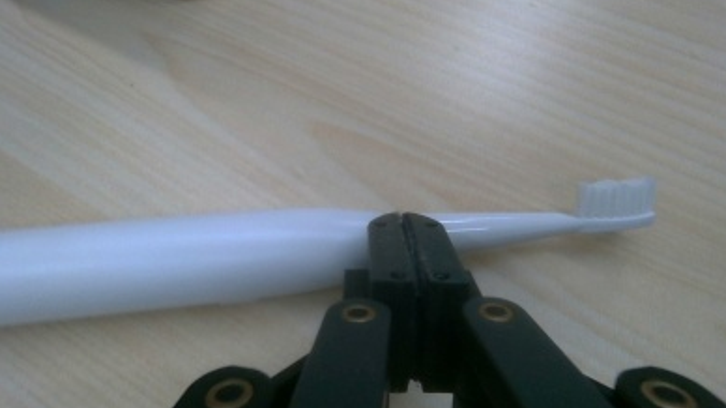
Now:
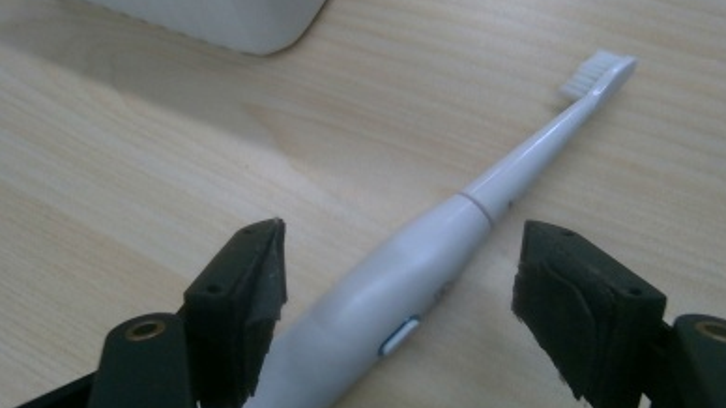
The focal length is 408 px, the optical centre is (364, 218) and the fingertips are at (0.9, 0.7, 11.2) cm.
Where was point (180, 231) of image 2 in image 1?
[47, 132]
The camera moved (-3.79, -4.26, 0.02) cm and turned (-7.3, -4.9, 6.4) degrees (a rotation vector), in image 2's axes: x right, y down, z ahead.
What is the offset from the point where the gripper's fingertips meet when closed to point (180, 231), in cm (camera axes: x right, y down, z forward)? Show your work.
In image 1: (47, 132)
Lens distortion: small
With the camera's turn undone = (47, 132) rotated by (7.3, 4.9, -6.4) degrees = (82, 117)
Parallax in y = 117 - 231 = -114 px
Pixels from centre = 117 - 218 = -101 px
Depth = (focal length × move down - pixels from centre × move ahead) / parallax = (408 × (-4.26) - (-101) × 0.02) / (-114) = (-1738.08 - (-2.02)) / (-114) = -1736.06 / (-114) = 15.2 cm
Right of the camera = (x - centre x) × depth / focal length = (180 - 364) × 15.2 / 408 = -6.9 cm
Down from the camera = (y - centre y) × depth / focal length = (231 - 218) × 15.2 / 408 = 0.5 cm
Offset = (right, down, depth) - fingertips = (-6.9, 0.5, 15.2) - (0.9, 0.7, 11.2) = (-7.8, -0.2, 4.0) cm
Between the fingers? no
